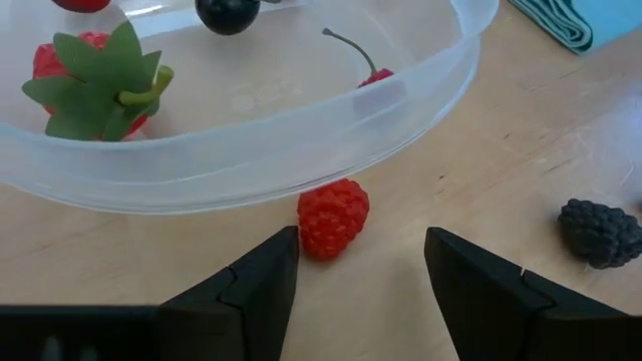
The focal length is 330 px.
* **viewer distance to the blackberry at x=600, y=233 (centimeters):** 12
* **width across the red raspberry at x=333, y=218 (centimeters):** 2
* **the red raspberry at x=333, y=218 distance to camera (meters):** 0.10
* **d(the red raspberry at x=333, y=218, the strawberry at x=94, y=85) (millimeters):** 79
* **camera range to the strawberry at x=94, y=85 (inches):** 4
